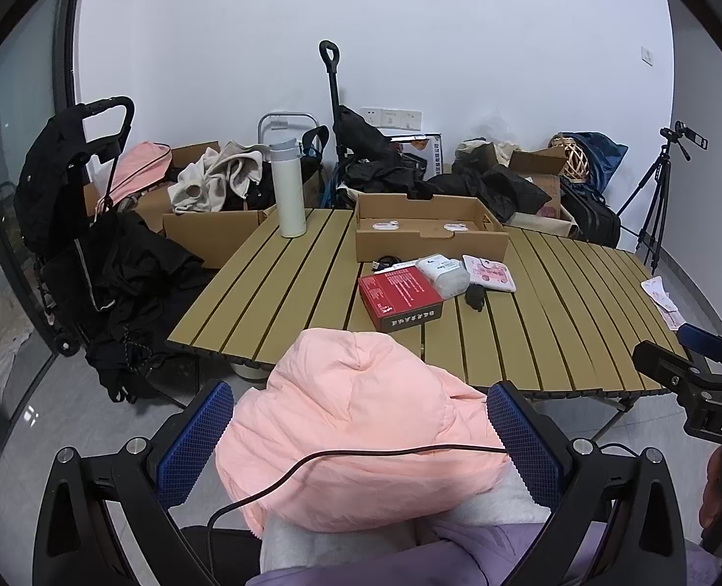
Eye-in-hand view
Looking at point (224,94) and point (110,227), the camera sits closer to point (110,227).
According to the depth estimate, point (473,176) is 0.975 metres from the camera.
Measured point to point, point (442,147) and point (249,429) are 1.232 metres apart.
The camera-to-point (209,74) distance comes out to 1.024 metres.
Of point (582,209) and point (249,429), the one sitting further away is point (582,209).
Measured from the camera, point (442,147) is 1.135 metres away.
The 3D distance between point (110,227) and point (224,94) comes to 0.864 metres.
